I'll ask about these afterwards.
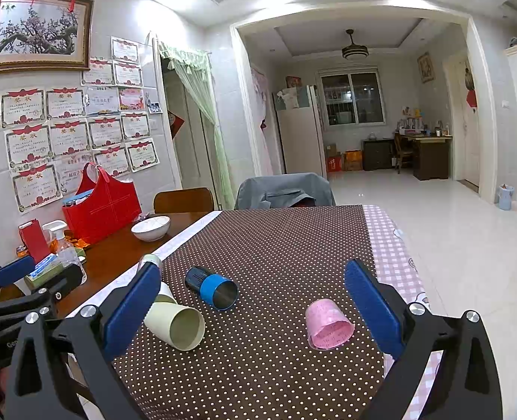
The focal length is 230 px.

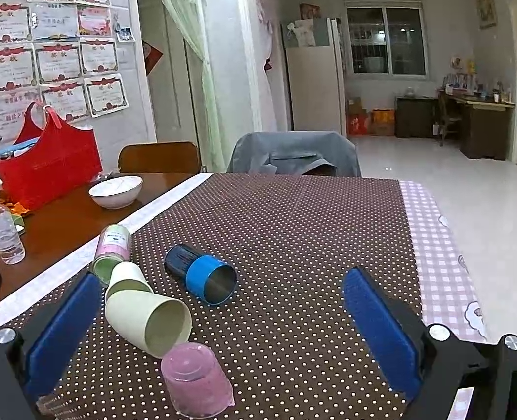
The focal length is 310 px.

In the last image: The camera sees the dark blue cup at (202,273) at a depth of 42 centimeters.
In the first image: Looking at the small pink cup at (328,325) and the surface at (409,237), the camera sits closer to the small pink cup at (328,325).
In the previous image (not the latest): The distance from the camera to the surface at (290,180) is 119 centimeters.
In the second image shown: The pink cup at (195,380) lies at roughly 25 centimeters from the camera.
